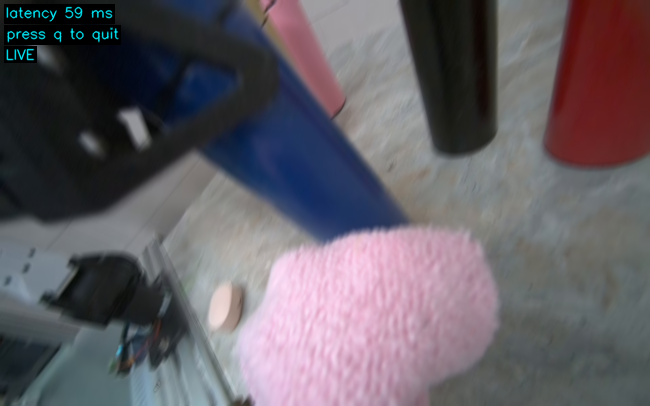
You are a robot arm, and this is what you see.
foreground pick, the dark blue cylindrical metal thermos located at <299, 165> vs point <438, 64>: the dark blue cylindrical metal thermos located at <299, 165>
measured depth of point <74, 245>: 57.7 cm
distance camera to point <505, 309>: 17.3 cm
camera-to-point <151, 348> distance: 37.1 cm
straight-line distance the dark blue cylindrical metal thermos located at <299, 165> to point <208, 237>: 44.9 cm
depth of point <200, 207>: 61.7 cm
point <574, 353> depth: 14.4 cm
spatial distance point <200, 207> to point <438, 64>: 60.0 cm
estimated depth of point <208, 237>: 50.1 cm
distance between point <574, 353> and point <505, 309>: 3.8 cm
